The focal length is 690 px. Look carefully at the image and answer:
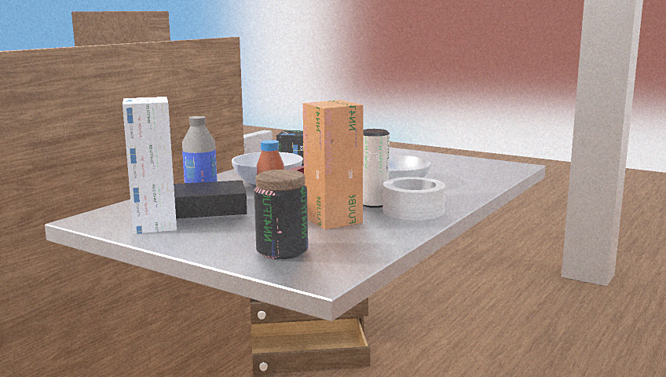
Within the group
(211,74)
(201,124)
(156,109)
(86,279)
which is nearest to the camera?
(156,109)

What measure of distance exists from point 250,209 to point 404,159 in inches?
14.76

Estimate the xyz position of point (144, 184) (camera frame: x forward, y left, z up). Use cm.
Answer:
(107.9, 29.3, 0.7)

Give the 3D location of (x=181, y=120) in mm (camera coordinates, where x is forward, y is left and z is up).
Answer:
(1810, 395, 177)

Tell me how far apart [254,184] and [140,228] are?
32.3 centimetres

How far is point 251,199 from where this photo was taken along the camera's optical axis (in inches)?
50.51

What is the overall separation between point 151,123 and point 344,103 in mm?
303

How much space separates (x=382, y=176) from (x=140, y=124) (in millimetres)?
418

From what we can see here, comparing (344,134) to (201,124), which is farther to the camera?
(201,124)

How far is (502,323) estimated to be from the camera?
8.861 feet

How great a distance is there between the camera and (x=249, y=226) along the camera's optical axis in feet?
3.701

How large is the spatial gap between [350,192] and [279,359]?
1346 millimetres

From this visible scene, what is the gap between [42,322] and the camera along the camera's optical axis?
5.049 ft

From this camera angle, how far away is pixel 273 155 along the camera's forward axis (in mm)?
1148

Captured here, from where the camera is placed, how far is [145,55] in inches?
66.13

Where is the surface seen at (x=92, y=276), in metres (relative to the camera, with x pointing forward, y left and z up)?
(1.636, 0.568, -0.208)

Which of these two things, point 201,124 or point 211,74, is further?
point 211,74

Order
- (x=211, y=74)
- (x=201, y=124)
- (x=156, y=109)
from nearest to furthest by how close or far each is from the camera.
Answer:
(x=156, y=109) → (x=201, y=124) → (x=211, y=74)

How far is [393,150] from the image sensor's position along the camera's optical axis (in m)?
1.710

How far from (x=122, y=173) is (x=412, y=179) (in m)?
0.783

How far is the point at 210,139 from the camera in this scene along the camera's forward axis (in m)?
1.274

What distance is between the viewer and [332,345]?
2503 mm

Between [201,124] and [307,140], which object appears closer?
[307,140]
